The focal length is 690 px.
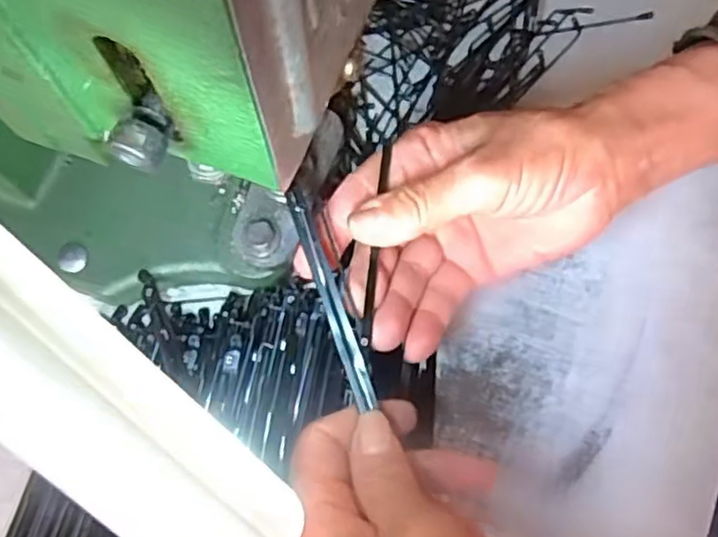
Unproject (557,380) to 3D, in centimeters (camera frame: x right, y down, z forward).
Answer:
(9.2, 5.2, 32.2)

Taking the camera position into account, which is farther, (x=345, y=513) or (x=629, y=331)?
(x=629, y=331)

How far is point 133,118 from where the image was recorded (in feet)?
0.52

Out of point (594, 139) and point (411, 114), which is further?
point (411, 114)

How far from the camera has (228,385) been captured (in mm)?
298

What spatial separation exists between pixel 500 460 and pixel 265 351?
116 mm

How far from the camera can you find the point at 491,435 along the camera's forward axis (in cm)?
31.2

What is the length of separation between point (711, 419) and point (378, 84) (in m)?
0.23

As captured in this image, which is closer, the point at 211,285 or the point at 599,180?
the point at 599,180

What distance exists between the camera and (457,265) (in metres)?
0.30

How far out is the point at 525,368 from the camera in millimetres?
323

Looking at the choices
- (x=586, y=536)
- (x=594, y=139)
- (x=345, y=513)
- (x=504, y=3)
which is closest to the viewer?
(x=345, y=513)

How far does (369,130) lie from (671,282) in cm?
16.6

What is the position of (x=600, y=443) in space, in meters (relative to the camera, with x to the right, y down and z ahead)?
(0.109, 0.079, 0.313)

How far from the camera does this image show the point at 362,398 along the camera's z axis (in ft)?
0.84

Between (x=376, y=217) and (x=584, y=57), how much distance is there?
0.577 feet

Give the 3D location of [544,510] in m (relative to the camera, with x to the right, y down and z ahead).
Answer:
(0.082, 0.107, 0.304)

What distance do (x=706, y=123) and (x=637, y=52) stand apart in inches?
3.62

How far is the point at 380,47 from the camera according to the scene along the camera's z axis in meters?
0.37

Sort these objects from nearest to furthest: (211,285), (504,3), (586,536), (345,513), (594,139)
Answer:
(345,513) < (594,139) < (586,536) < (211,285) < (504,3)

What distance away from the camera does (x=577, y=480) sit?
30.8 centimetres

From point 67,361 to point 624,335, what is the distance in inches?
11.03

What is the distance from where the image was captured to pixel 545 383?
32.1 centimetres
